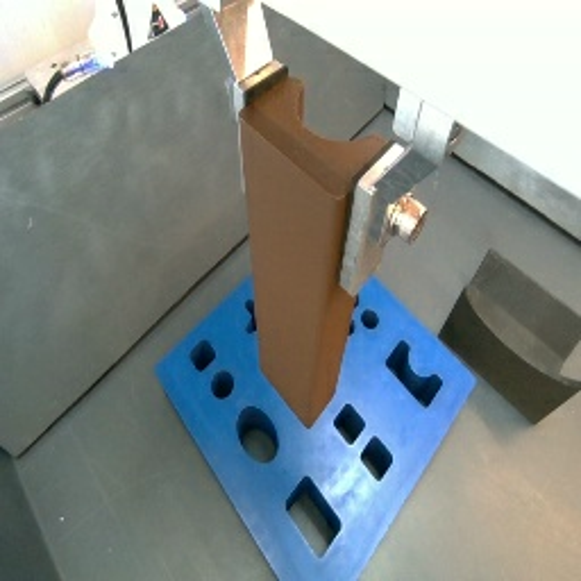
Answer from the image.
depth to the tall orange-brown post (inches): 5.8
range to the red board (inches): Red board not found
